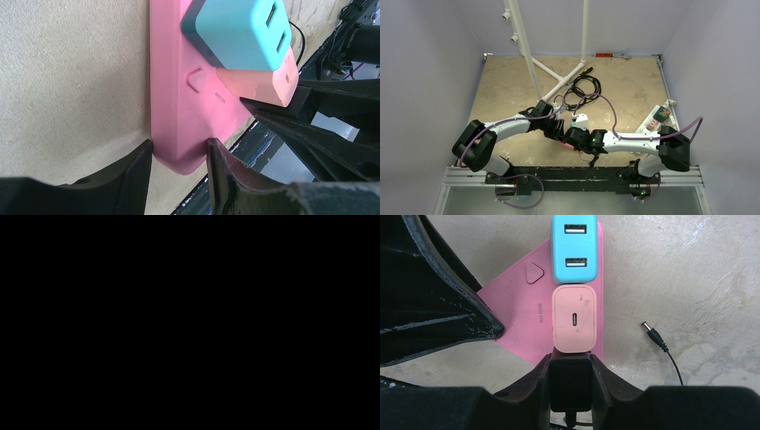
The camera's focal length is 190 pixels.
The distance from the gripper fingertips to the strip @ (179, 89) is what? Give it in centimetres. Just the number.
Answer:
4.9
